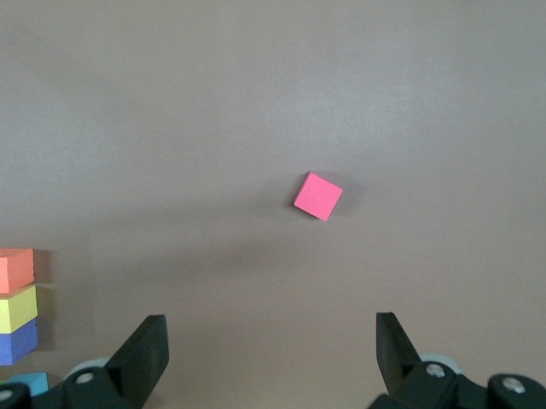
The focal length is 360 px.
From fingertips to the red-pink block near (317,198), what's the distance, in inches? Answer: 16.6
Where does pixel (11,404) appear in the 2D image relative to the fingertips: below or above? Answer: below
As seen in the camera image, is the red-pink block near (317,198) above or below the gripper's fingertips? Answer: above
